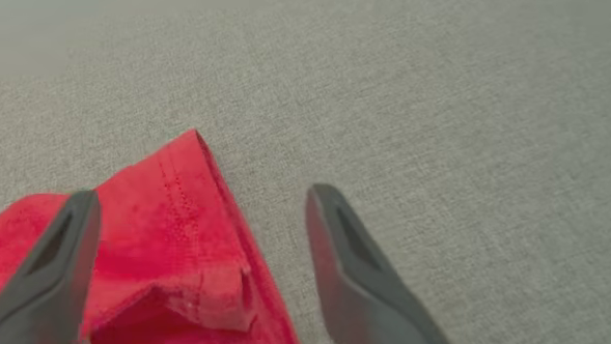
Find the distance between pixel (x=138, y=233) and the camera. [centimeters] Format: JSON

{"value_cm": 17.9}

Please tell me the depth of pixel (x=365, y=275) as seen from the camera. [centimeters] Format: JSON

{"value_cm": 8.6}

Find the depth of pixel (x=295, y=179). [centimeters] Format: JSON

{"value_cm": 20.6}

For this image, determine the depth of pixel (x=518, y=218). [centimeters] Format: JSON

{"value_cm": 18.2}

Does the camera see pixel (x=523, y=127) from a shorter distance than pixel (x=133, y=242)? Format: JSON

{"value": false}

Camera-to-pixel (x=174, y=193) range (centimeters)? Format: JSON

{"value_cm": 18.7}

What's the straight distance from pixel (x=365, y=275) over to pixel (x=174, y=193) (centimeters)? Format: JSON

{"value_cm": 11.6}

